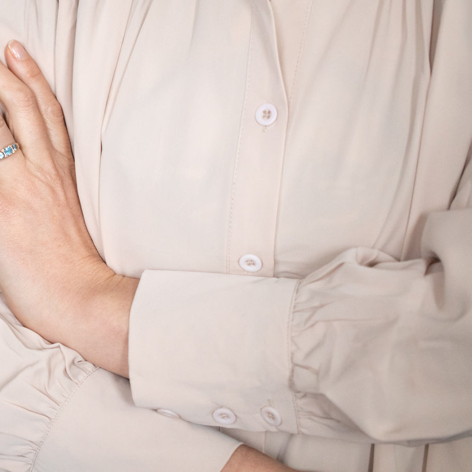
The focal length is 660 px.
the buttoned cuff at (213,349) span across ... 8.1 cm
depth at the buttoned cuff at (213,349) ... 32.7 cm
